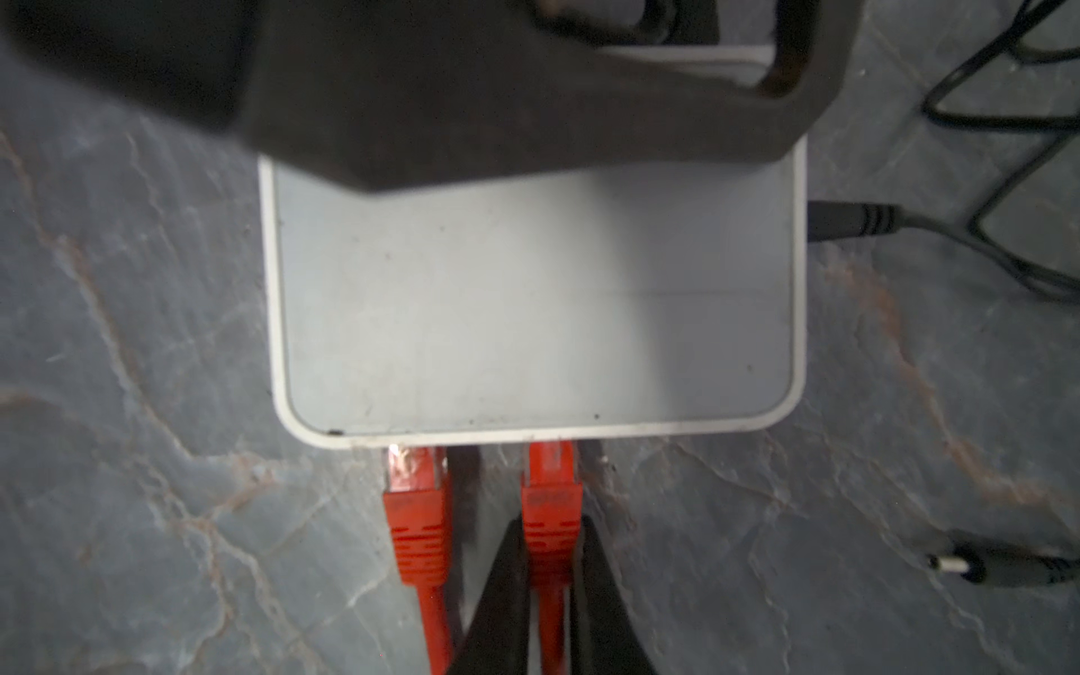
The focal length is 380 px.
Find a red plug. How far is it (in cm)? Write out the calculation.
Pixel: (418, 479)
Opposite edges: (397, 561), (450, 558)
Apparent size = sqrt((450 - 397)^2 + (561 - 558)^2) = 53 px
Physical size: about 1.2 cm
Depth = focal length * physical size / apparent size = 380 * 1.2 / 53 = 8.6 cm
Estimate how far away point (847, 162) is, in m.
0.096
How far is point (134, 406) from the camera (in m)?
0.093
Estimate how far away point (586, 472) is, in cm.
9.7
